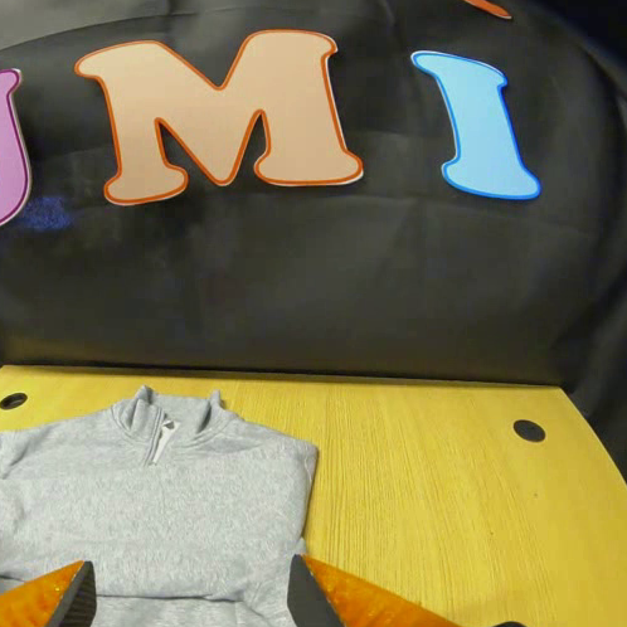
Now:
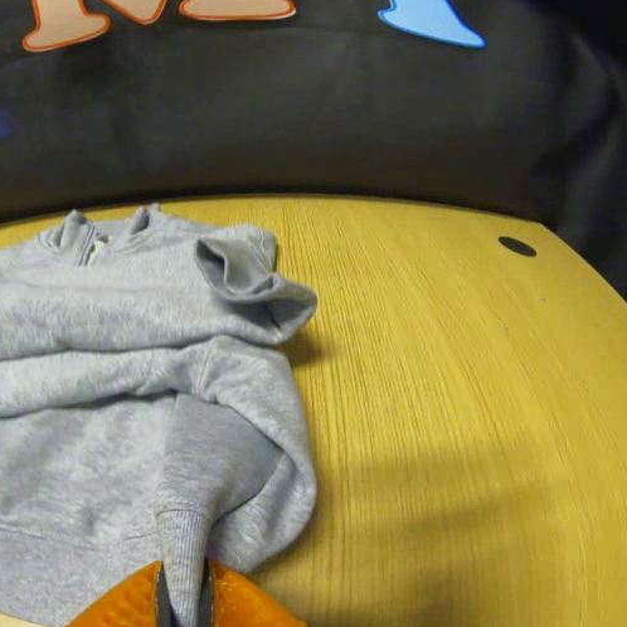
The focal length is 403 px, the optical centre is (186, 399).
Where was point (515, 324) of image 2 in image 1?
[502, 525]
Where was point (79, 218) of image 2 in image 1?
[148, 395]
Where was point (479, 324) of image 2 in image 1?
[469, 530]
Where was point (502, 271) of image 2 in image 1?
[507, 463]
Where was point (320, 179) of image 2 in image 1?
[362, 363]
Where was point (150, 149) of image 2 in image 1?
[215, 325]
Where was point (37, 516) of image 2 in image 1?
out of view
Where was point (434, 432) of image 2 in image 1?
out of view
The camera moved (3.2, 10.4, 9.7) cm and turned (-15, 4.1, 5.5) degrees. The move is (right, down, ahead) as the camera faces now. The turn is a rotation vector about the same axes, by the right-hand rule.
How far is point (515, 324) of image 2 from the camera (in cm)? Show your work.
Match in image 1: (502, 525)
Lens distortion: too large to triangulate
Estimated depth ≈ 25.4 cm
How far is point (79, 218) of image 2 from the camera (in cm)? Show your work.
Match in image 1: (148, 395)
Lens distortion: too large to triangulate
Estimated depth ≈ 44.2 cm
